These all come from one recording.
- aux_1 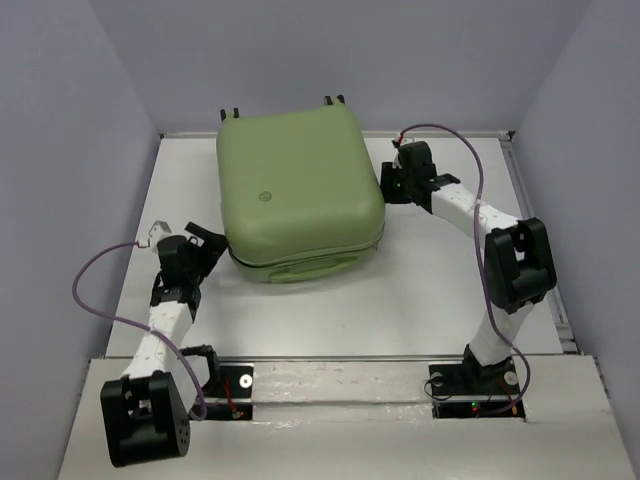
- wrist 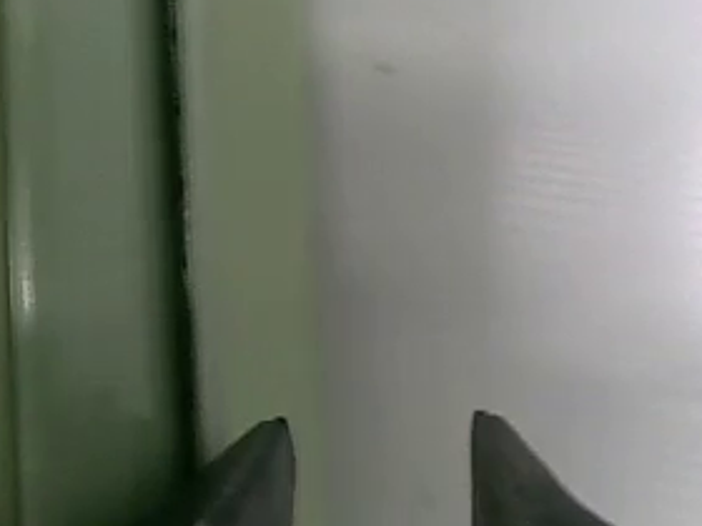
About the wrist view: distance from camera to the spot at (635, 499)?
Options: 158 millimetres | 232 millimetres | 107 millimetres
232 millimetres
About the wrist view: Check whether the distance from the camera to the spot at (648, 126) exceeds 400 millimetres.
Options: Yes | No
No
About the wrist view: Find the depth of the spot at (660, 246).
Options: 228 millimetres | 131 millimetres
228 millimetres
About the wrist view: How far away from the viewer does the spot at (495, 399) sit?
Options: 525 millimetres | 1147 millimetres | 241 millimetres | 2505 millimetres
241 millimetres
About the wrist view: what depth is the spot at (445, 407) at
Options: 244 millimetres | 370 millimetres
244 millimetres
